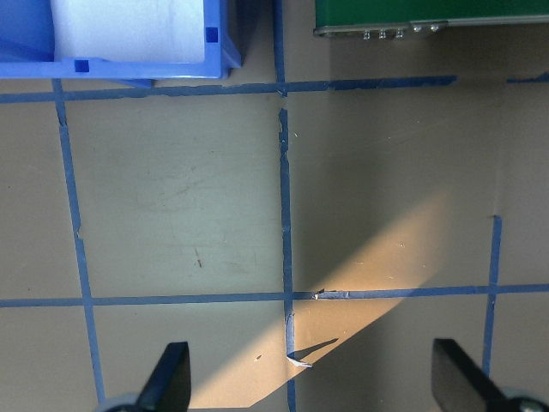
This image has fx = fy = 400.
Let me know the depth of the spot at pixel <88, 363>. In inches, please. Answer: 19.6in.
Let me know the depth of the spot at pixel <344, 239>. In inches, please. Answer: 18.1in.
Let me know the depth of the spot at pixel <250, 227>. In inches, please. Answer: 18.0in.
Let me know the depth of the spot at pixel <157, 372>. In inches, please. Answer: 4.8in.
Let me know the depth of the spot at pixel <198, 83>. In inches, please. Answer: 16.7in.
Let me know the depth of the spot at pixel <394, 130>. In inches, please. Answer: 17.0in.
